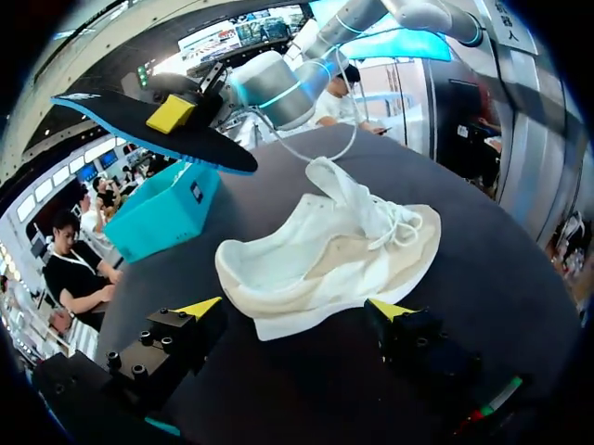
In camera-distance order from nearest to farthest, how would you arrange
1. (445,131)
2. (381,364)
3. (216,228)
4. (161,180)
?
(381,364) < (216,228) < (161,180) < (445,131)

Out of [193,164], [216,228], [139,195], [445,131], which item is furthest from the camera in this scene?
[445,131]

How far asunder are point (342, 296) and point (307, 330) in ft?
0.229

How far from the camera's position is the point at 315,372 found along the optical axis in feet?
0.547

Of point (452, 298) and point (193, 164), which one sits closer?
point (452, 298)

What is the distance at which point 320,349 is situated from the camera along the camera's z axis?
0.186 m

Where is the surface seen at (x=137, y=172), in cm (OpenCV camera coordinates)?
(-217.1, -74.7, 199.1)

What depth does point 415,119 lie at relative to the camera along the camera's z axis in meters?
1.473

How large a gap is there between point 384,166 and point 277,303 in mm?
449

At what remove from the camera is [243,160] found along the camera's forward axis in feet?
0.491

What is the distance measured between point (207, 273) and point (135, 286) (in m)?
0.240

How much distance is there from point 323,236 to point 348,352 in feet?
0.455

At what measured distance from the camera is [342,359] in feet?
0.561

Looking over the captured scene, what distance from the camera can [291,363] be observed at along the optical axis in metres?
0.180

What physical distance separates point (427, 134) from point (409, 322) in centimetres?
205.0

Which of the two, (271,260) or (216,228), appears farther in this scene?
(216,228)

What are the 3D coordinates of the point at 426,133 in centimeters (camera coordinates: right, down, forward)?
(127.4, -90.3, 143.6)

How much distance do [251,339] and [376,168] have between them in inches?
18.43

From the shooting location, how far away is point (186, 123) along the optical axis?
13.2 cm

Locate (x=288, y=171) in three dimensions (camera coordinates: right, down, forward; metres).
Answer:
(-0.021, -0.170, 0.580)

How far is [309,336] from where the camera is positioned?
202 millimetres

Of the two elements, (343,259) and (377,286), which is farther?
(377,286)

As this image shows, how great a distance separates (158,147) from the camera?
0.094 meters
